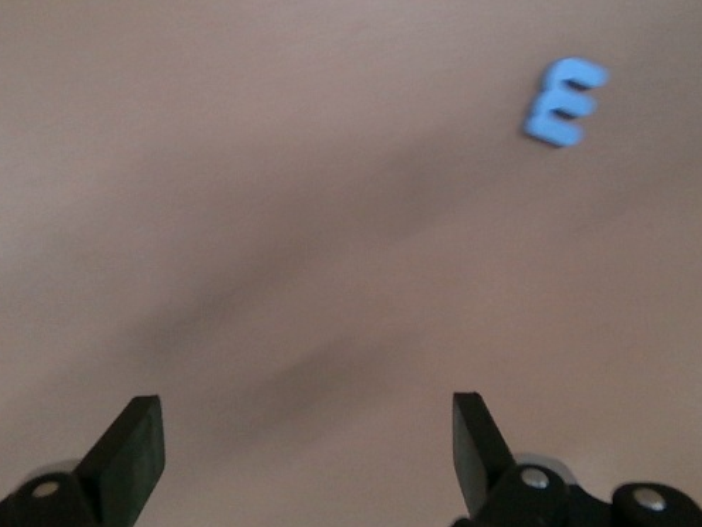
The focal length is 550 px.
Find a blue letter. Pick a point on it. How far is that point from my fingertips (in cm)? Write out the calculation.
Where the fingertips would meet: at (309, 405), depth ≈ 16.4 cm
Blue letter: at (558, 97), depth ≈ 24.6 cm
Ahead = object depth - fingertip depth = 24.6 - 16.4 = 8.2 cm
Right of the fingertips ≈ 10.7 cm
Down from the fingertips ≈ -10.9 cm
Distance = sqrt(ahead^2 + right^2 + down^2) = sqrt(8.2^2 + 10.7^2 + (-10.9)^2) = 17.3 cm
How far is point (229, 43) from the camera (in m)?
0.239
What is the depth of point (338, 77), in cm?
24.5
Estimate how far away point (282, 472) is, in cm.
28.5
